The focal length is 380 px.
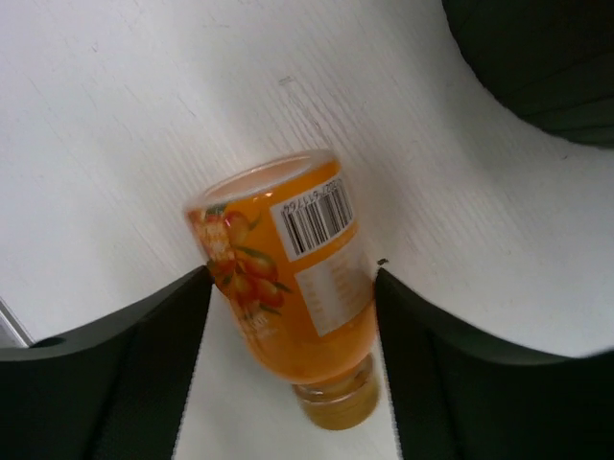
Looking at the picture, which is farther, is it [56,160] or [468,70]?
[56,160]

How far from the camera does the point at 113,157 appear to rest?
0.194 m

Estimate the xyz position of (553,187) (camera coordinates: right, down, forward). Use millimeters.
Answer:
(116, -23, 176)

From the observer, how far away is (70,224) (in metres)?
0.201

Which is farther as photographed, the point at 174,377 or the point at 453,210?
the point at 453,210

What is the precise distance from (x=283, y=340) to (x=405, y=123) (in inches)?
4.55

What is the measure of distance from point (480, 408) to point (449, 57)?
0.524 feet

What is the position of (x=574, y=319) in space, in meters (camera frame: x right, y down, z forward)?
(0.132, 0.041, 0.184)

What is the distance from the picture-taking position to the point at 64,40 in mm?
187

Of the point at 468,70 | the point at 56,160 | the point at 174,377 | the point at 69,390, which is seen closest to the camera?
the point at 69,390

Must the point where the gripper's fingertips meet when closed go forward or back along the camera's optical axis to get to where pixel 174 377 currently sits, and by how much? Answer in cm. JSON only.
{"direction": "back", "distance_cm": 3.6}

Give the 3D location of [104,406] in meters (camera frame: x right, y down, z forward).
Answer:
(-0.041, 0.034, 0.074)

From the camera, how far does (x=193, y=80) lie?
0.184 meters

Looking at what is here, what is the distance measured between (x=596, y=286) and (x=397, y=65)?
5.64 inches

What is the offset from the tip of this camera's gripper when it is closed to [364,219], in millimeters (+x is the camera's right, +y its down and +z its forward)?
(34, -24, 37)

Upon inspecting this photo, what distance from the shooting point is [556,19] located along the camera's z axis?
10.4 cm

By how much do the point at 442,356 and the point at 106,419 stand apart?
0.071m

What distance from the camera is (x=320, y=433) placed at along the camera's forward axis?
0.206 meters

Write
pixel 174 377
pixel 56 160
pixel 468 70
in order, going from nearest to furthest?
pixel 174 377 < pixel 468 70 < pixel 56 160

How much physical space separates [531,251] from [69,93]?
0.803ft

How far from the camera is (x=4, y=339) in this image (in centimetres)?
21.6

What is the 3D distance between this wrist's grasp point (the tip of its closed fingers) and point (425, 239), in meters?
0.075

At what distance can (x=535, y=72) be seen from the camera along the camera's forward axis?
0.131m

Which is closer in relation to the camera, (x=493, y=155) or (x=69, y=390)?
(x=69, y=390)

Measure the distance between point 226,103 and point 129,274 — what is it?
4.14 inches

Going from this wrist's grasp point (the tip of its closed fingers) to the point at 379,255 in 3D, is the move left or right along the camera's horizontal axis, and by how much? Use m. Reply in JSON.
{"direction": "right", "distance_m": 0.042}

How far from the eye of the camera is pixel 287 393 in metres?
0.204
